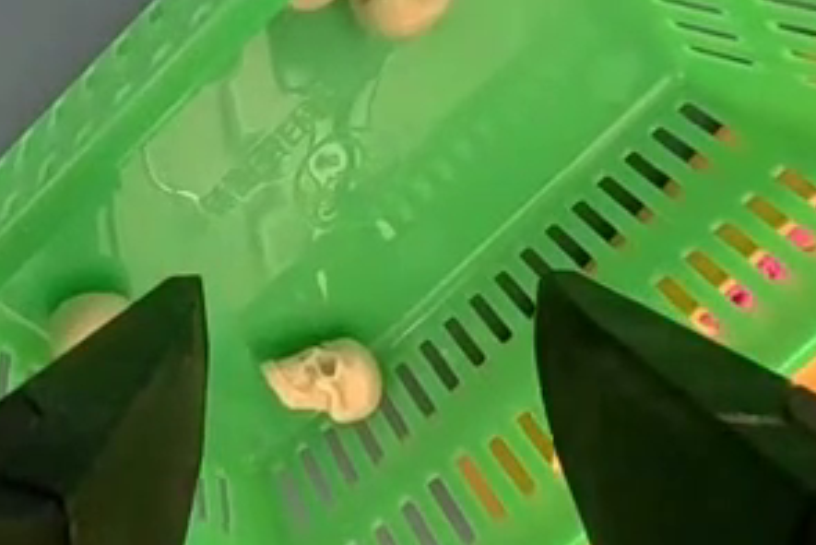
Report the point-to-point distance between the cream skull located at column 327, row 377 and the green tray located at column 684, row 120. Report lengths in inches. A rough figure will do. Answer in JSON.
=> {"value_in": 3}
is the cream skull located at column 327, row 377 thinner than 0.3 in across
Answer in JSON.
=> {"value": false}
